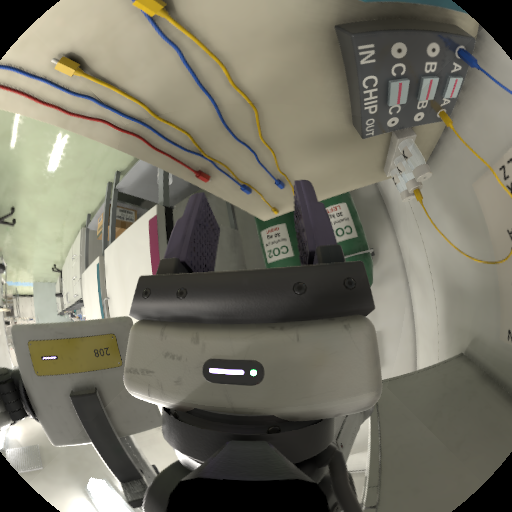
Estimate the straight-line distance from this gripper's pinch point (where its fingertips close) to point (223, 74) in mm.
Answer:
151

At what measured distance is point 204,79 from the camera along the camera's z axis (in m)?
0.132

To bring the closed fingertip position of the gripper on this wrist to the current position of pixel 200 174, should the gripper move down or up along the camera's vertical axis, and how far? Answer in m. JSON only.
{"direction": "up", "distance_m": 0.096}

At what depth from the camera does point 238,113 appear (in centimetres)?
19.0

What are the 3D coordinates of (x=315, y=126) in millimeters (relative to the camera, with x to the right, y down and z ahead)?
(86, -188, 229)

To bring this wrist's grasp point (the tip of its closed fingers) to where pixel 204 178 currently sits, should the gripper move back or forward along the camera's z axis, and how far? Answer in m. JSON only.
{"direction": "forward", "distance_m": 0.162}

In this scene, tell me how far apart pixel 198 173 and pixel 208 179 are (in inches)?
0.89

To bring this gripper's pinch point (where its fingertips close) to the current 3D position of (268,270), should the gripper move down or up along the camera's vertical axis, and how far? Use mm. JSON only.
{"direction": "down", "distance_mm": 38}

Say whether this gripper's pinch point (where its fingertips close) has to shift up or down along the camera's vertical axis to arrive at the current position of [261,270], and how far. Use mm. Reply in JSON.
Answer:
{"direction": "down", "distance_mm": 38}

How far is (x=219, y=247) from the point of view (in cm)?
98.2

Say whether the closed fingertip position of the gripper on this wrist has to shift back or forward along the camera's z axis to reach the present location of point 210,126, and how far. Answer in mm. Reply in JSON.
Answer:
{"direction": "forward", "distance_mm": 74}

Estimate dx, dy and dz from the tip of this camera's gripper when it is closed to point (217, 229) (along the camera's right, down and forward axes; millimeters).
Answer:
(-26, 13, 12)

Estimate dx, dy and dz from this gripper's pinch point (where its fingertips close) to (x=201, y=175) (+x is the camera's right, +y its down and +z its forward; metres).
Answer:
(-0.084, -0.095, 0.154)

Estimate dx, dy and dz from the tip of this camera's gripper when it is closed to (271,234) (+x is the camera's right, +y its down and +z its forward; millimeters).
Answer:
(75, -68, 778)

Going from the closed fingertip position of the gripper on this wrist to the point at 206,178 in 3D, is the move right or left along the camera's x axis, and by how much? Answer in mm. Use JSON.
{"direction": "left", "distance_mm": 78}

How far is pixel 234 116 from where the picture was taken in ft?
0.635

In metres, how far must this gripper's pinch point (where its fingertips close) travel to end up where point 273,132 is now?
0.179

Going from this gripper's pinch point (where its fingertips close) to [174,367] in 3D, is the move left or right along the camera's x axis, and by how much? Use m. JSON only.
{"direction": "left", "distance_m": 0.025}
